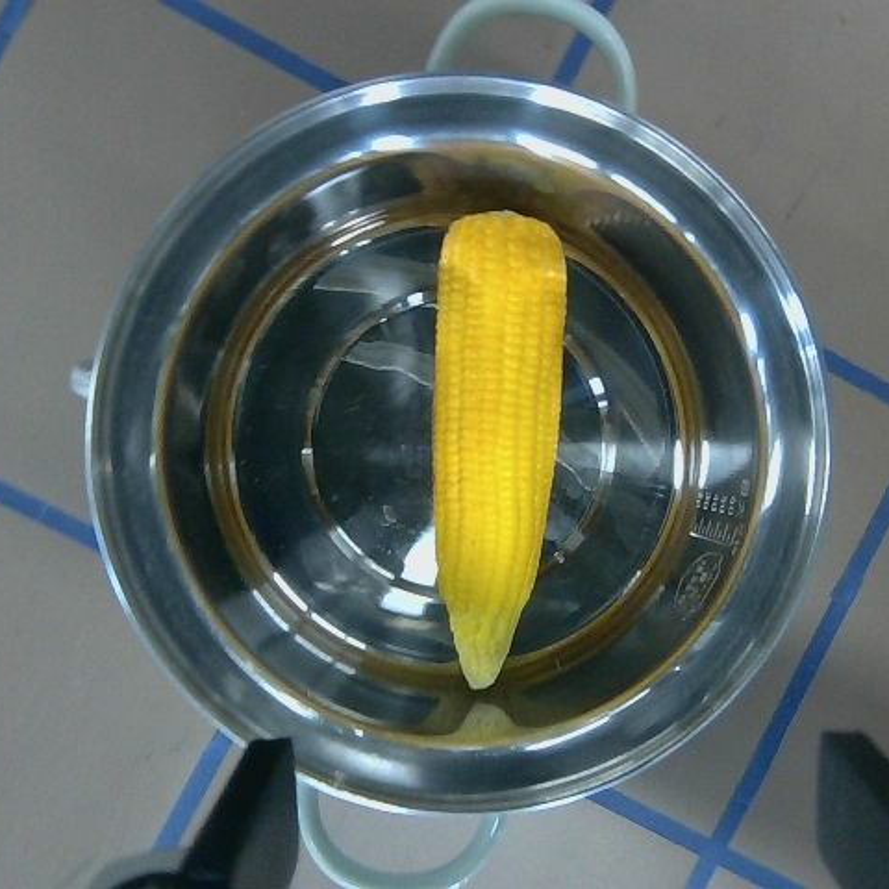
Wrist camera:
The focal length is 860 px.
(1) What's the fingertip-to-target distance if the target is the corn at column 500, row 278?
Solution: 0.182 meters
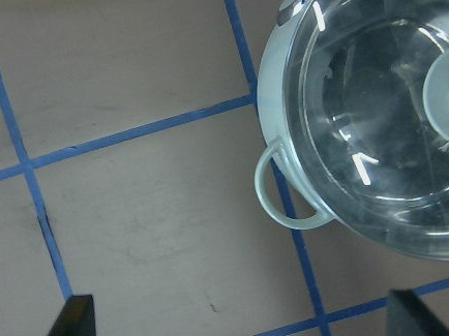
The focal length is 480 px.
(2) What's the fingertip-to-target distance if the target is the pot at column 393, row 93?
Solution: 0.323 meters
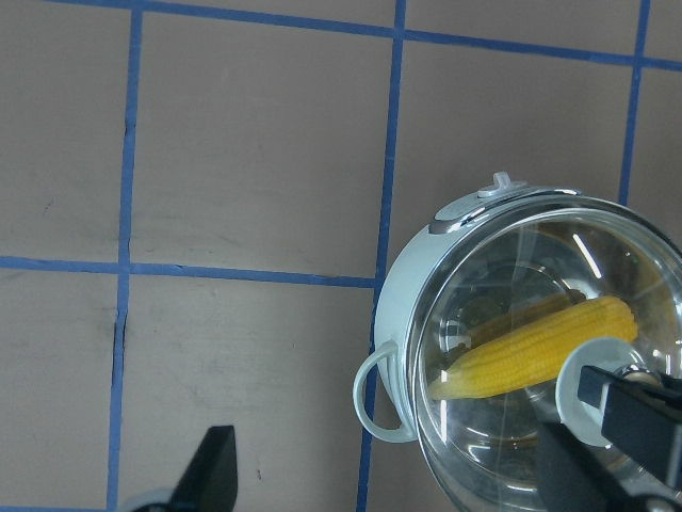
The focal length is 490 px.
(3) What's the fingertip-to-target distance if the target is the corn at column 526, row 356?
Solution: 0.274 meters
